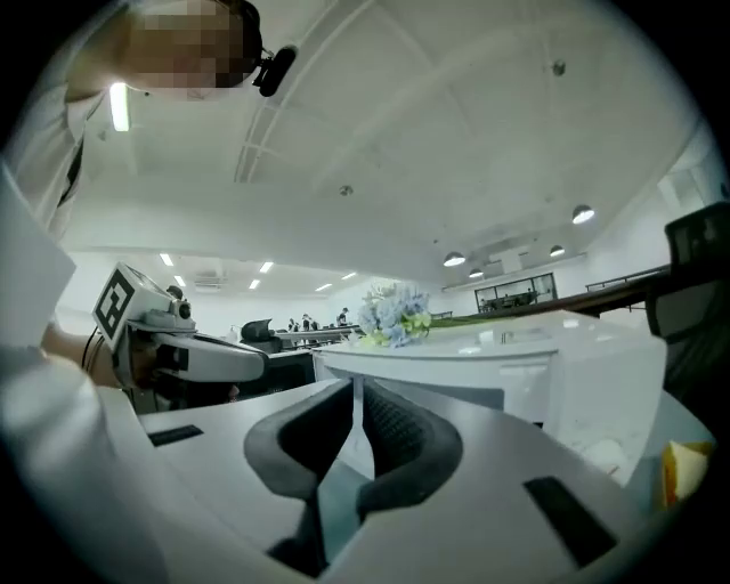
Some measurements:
camera-nearest of the point at x=237, y=175 and the point at x=362, y=192: The point at x=237, y=175
viewer distance to the point at x=275, y=173: 7.5 feet
the point at x=326, y=147 depth estimate: 6.8 feet
the point at x=408, y=245 range from camera: 16.1 feet
straight-line distance the point at x=275, y=173 to the point at x=265, y=176: 0.6 feet
camera-to-point at x=265, y=176 distance: 7.4 feet
